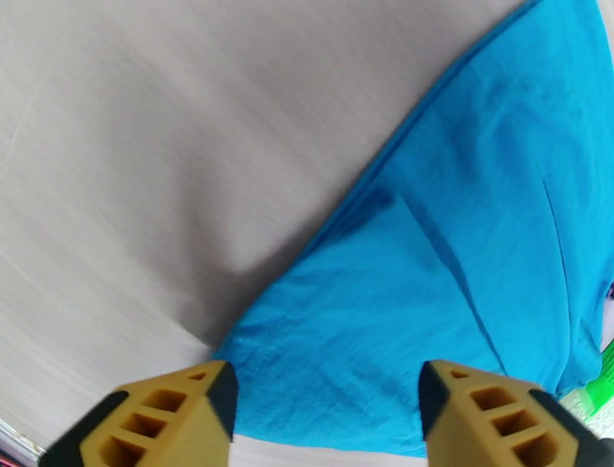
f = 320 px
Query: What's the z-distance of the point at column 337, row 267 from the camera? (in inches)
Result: 4.4 in
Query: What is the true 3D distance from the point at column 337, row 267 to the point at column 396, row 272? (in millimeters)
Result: 24 mm
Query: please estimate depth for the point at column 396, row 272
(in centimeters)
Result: 11.8 cm
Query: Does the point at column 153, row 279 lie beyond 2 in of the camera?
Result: yes
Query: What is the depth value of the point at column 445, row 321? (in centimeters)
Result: 14.2 cm
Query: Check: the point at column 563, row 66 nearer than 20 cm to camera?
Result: yes
